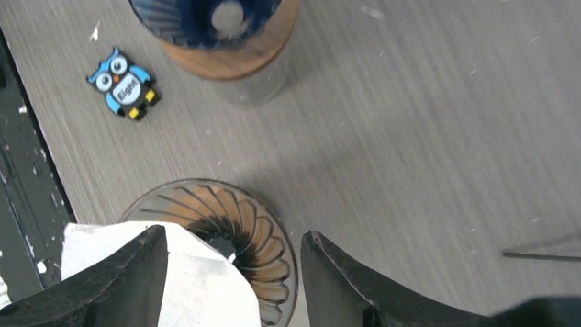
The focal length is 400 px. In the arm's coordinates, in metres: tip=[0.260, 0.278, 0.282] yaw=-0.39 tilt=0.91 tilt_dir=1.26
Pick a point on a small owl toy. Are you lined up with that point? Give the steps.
Small owl toy: at (120, 80)
Going straight down, the gripper lands at: (248, 225)
Gap right in the image ~ -0.148 m
Gap up in the image ~ 0.138 m
Image right, in the arm's axes = (cos(yaw), sin(yaw)) = (cos(-0.39), sin(-0.39)) = (0.925, -0.380)
Image up, in the arm's axes = (-sin(yaw), cos(yaw)) = (0.380, 0.925)
Move = gap right * image right + gap up * image up = -0.148 * (0.925, -0.380) + 0.138 * (0.380, 0.925) = (-0.084, 0.184) m
Goal = tip + move = (0.260, 0.278) + (-0.084, 0.184) = (0.176, 0.462) m
Length of the move = sqrt((-0.084)**2 + 0.184**2) = 0.202 m
Lined up (within 0.02 m)? 0.202 >= 0.02, so no
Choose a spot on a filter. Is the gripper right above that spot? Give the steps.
Filter: at (204, 4)
Going straight down, the gripper lands at: (248, 225)
Gap right in the image ~ -0.036 m
Gap up in the image ~ 0.153 m
Image right, in the arm's axes = (cos(yaw), sin(yaw)) = (cos(-0.39), sin(-0.39)) = (0.925, -0.380)
Image up, in the arm's axes = (-sin(yaw), cos(yaw)) = (0.380, 0.925)
Move = gap right * image right + gap up * image up = -0.036 * (0.925, -0.380) + 0.153 * (0.380, 0.925) = (0.025, 0.155) m
Goal = tip + move = (0.260, 0.278) + (0.025, 0.155) = (0.285, 0.433) m
Length of the move = sqrt(0.025**2 + 0.155**2) = 0.157 m
Lined up (within 0.02 m)? 0.157 >= 0.02, so no
